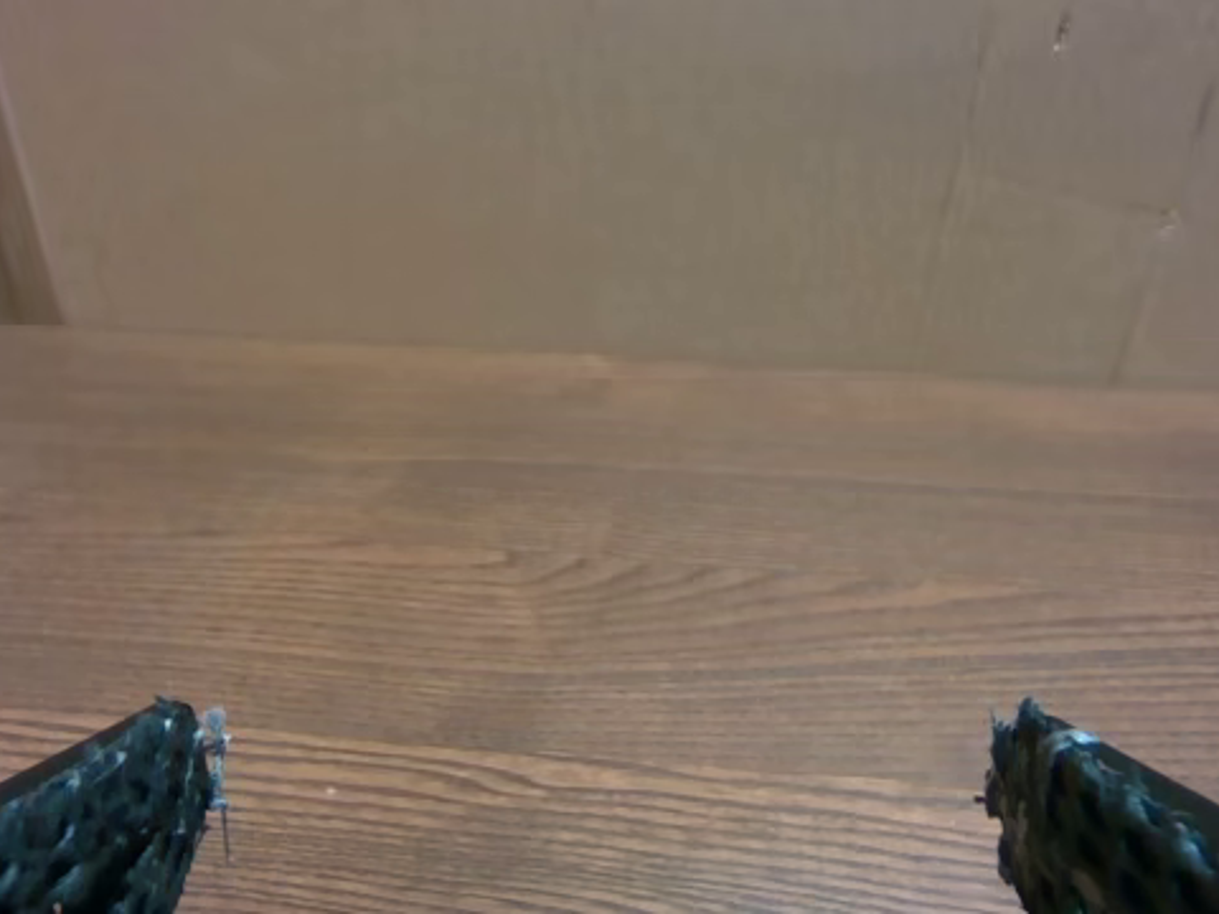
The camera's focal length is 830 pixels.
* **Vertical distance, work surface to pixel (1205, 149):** 16.1 cm
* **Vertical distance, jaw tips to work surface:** 16.9 cm
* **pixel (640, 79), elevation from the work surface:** 19.1 cm
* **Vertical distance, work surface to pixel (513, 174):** 12.8 cm
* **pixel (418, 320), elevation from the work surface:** 1.9 cm
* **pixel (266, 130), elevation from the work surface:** 15.4 cm
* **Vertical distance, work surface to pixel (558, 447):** 0.0 cm
